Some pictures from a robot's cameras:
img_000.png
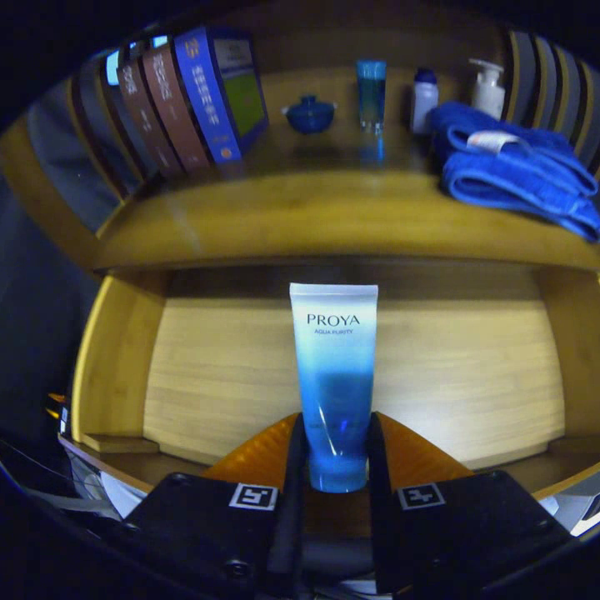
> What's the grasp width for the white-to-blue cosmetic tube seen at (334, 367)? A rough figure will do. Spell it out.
four centimetres
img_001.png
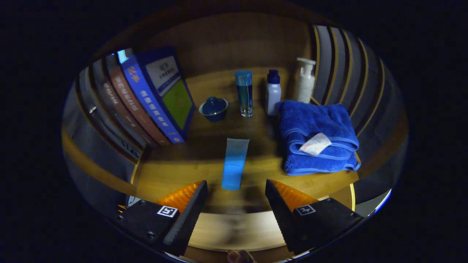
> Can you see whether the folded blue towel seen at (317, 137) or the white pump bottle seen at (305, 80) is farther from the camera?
the white pump bottle
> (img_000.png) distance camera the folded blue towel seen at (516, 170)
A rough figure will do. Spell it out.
sixteen centimetres
